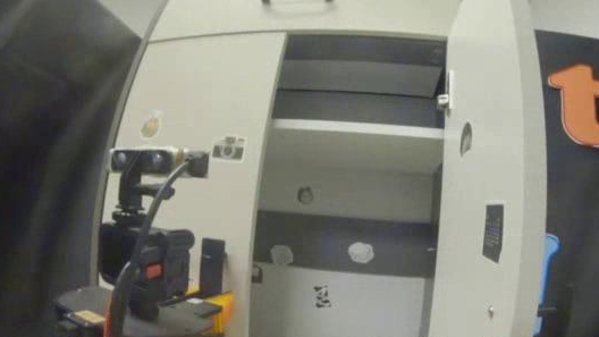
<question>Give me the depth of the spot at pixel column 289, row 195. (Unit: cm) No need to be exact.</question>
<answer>77</answer>
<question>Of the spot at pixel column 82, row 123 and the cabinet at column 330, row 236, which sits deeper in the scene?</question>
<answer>spot at pixel column 82, row 123</answer>
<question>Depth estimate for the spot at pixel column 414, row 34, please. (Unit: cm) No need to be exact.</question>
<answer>46</answer>
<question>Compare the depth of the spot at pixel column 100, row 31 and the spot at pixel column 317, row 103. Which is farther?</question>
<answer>spot at pixel column 100, row 31</answer>
